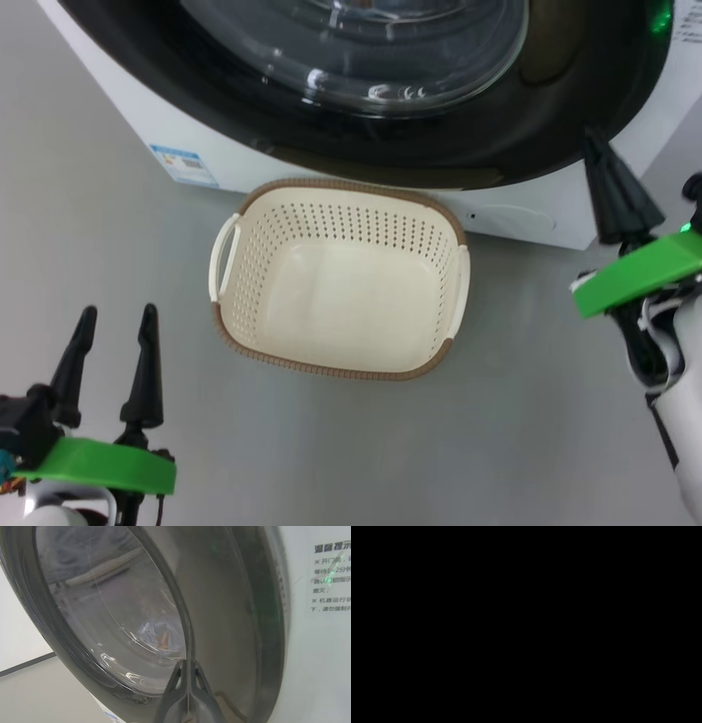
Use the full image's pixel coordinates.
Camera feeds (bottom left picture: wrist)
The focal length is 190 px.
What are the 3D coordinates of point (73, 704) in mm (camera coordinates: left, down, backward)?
(465, 364, -818)

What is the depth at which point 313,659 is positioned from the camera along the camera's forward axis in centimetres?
11.1

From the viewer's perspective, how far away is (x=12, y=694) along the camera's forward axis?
1.02 metres

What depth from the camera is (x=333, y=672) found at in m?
0.11

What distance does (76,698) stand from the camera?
840 mm

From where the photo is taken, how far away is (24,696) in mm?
966

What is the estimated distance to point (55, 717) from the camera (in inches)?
30.19

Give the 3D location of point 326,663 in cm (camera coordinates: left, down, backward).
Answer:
(-9.5, 2.4, -10.8)

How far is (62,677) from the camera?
3.434 feet

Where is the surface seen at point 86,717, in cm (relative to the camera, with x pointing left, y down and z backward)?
(35.9, 37.8, -71.9)

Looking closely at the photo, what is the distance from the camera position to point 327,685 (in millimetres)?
113

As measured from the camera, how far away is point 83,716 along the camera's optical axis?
730mm
